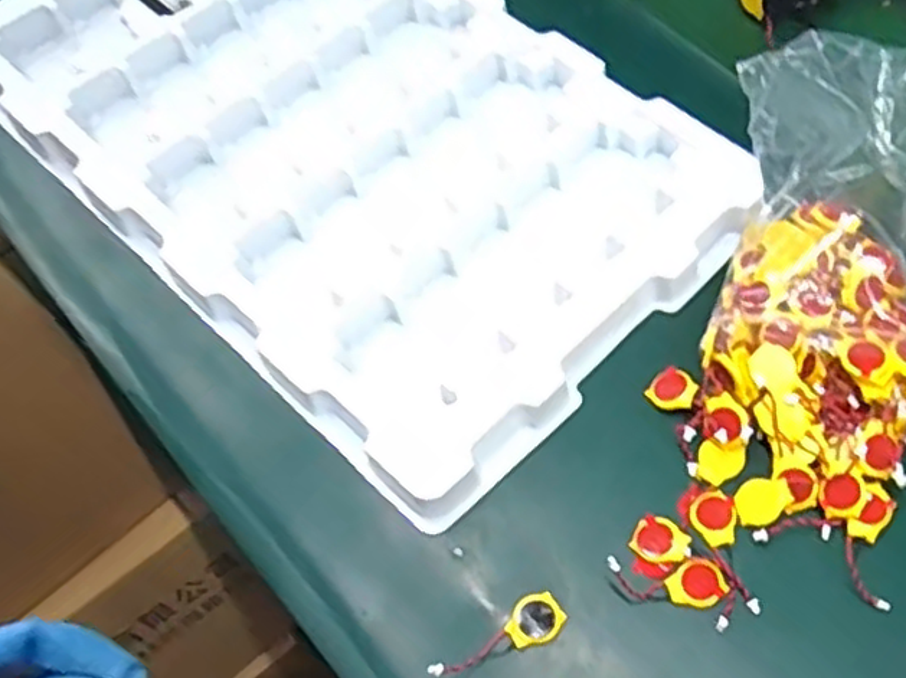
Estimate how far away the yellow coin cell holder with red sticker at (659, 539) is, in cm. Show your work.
Edges: (628, 541), (691, 541)
Actual size ≈ 2.7 cm
Size in pixels = 691 − 628 = 63 px
Focal length ≈ 860 px
Distance = focal length × actual size ÷ size in pixels = 860 × 2.7 ÷ 63 = 36.9 cm
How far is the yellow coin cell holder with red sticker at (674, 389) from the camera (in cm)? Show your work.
Edges: (653, 378), (692, 406)
Actual size ≈ 2.2 cm
Size in pixels = √((692 − 653)² + (406 − 378)²) = 48 px
Distance = focal length × actual size ÷ size in pixels = 860 × 2.2 ÷ 48 = 39.4 cm
